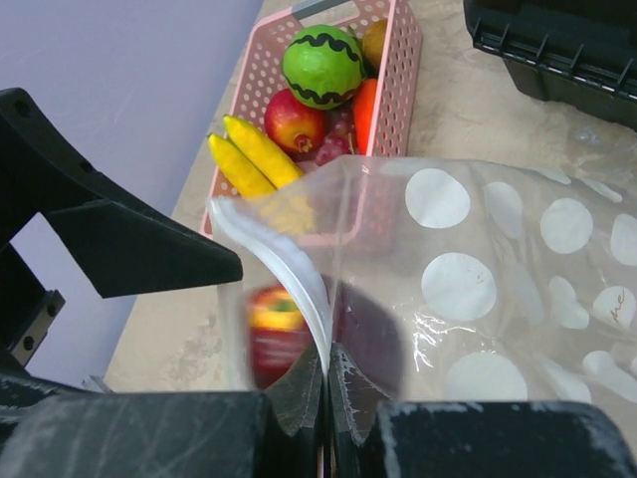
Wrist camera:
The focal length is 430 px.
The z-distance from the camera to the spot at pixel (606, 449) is 31 mm.
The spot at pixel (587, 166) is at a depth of 352 mm.
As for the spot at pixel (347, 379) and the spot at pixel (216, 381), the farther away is the spot at pixel (216, 381).
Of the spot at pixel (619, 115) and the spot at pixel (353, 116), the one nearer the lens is the spot at pixel (619, 115).
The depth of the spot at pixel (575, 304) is 276 mm.
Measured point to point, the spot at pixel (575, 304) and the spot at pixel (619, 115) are 160 mm apart.
